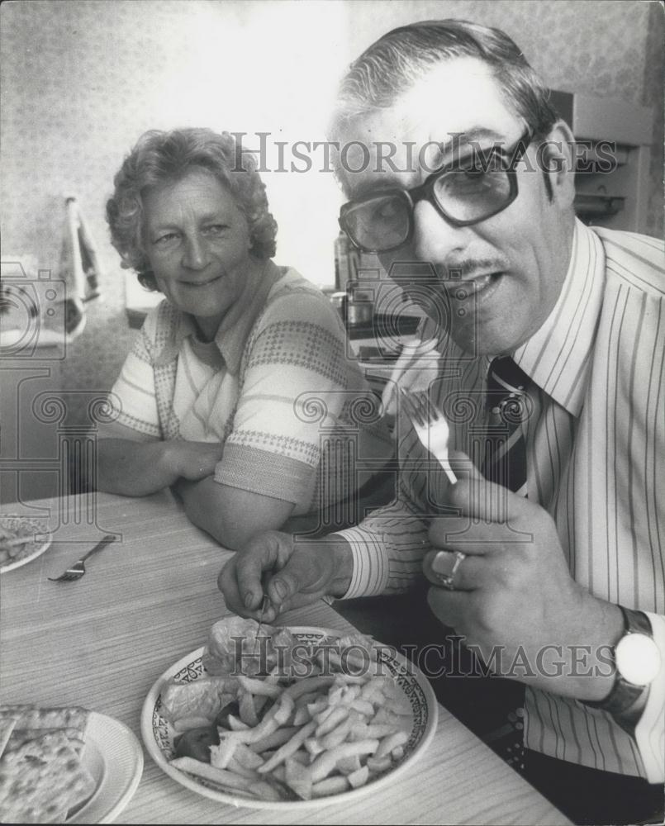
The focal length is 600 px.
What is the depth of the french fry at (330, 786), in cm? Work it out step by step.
Opposite edges: (312, 790), (348, 782)
Actual span ≈ 3.0 cm
Span in the image = √((348 − 312)² + (790 − 782)²) = 37 px
Depth = focal length × actual span / span in the image = 600 × 3.0 / 37 = 48.6 cm
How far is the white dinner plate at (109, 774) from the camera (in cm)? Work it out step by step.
Opposite edges: (114, 718), (91, 824)
Actual span ≈ 9.1 cm
Span in the image = √((114 − 91)² + (824 − 718)²) = 108 px
Depth = focal length × actual span / span in the image = 600 × 9.1 / 108 = 50.6 cm
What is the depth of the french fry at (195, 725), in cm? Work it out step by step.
Opposite edges: (174, 729), (210, 721)
Actual span ≈ 3.4 cm
Span in the image = √((210 − 174)² + (729 − 721)²) = 37 px
Depth = focal length × actual span / span in the image = 600 × 3.4 / 37 = 55.1 cm
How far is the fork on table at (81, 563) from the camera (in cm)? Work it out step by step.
Opposite edges: (57, 583), (117, 536)
Actual span ≈ 10.8 cm
Span in the image = √((117 − 57)² + (583 − 536)²) = 76 px
Depth = focal length × actual span / span in the image = 600 × 10.8 / 76 = 85.3 cm
